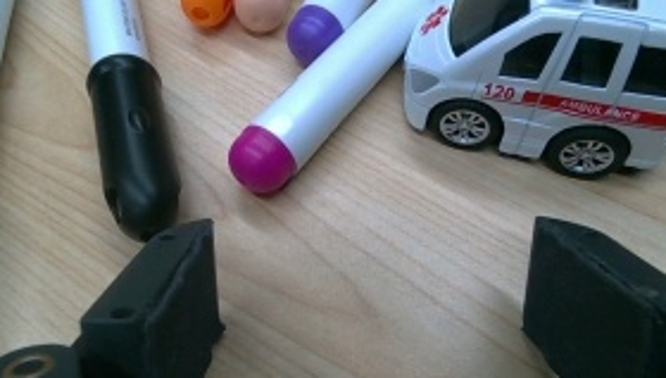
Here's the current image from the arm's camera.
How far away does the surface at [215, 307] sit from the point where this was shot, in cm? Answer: About 9.4 cm.
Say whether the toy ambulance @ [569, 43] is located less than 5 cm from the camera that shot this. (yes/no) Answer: No
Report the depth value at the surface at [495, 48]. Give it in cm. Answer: Approximately 10.8 cm.
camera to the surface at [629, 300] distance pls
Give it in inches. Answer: Around 2.5 in.
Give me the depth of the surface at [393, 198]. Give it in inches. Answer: Estimated at 4.8 in.
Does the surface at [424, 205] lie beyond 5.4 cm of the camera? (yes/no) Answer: Yes
